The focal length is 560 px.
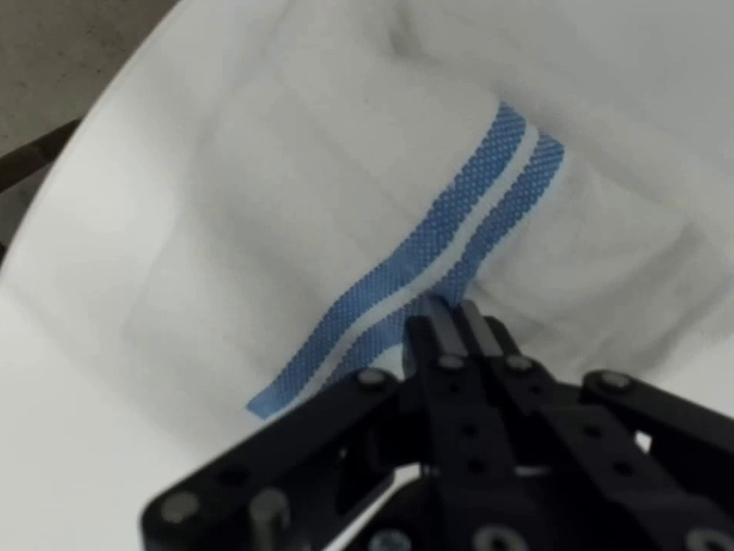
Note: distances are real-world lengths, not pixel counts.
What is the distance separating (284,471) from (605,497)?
5.0cm

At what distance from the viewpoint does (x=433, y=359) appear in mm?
135

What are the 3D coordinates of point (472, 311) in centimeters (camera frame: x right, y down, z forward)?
(3.0, 1.1, 16.3)

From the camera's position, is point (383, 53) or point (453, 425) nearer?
point (453, 425)

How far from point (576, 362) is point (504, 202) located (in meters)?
0.06

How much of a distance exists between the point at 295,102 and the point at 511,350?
0.10m

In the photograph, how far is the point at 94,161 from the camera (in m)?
0.19

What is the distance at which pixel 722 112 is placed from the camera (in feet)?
0.61

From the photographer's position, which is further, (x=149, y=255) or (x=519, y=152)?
(x=149, y=255)

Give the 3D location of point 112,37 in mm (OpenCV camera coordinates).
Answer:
(-411, -383, 891)

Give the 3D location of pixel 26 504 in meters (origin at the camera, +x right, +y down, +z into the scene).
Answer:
(-0.167, 0.112, 0.269)

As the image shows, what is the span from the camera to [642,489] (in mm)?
87

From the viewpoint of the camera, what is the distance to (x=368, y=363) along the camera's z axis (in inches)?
6.99

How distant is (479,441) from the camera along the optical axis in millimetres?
96

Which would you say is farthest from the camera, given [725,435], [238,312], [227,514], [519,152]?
[238,312]

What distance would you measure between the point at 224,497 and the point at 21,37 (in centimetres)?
104.8

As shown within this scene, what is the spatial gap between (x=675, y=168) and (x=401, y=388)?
0.425ft

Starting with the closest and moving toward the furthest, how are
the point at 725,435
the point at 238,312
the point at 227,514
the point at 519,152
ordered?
the point at 227,514 < the point at 725,435 < the point at 519,152 < the point at 238,312

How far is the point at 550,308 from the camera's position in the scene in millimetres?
175

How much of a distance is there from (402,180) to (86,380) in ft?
0.54

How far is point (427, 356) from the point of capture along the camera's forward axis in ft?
0.47

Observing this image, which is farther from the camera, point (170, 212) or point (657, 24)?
point (170, 212)

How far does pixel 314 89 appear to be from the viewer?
17.1 centimetres
